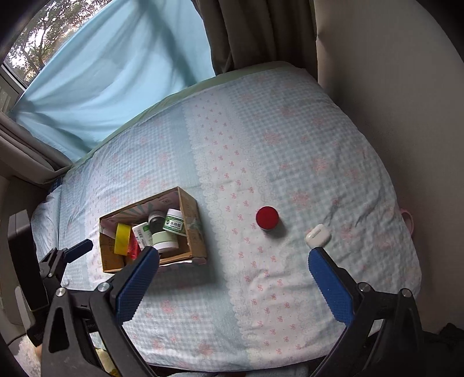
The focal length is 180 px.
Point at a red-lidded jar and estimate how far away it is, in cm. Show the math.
Pixel: (267, 217)
Opposite edges: (261, 207), (273, 228)
Size in pixels = sqrt((273 - 261)^2 + (228 - 207)^2) = 24 px
Actual size ≈ 5.3 cm
Depth = focal length * actual size / size in pixels = 180 * 5.3 / 24 = 39.8 cm
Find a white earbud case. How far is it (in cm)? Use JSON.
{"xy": [317, 235], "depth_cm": 35.9}
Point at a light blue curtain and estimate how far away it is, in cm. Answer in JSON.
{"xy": [116, 72], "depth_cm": 58.8}
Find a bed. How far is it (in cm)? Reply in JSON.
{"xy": [290, 144], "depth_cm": 45.7}
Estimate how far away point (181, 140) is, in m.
0.562
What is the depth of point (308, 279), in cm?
34.1
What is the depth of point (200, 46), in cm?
64.1
